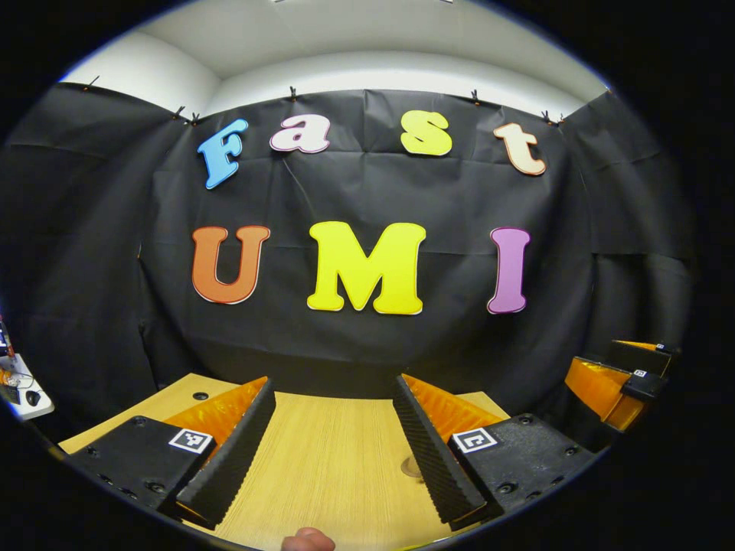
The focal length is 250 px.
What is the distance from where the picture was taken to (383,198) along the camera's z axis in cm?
79.2

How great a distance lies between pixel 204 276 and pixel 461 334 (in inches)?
36.79

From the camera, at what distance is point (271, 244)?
0.77 m

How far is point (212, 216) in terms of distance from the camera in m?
0.76

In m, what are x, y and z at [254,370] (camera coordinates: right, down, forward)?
(-0.389, 0.383, 0.736)

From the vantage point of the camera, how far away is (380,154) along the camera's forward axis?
80.3cm

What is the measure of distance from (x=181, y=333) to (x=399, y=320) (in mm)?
815

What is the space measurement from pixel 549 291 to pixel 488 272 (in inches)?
11.46

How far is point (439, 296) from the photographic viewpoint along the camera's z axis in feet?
2.59

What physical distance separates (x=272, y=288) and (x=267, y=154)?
23.31 inches

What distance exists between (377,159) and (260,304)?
0.71 m

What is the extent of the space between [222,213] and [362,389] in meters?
0.88

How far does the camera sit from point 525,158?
0.75 metres

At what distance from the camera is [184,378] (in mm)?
589

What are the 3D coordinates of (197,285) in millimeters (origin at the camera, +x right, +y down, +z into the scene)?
(-610, 40, 734)

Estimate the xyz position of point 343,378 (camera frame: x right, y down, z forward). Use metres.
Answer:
(-0.074, 0.392, 0.755)

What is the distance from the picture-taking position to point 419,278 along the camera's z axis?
2.567 ft

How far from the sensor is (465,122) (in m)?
0.83
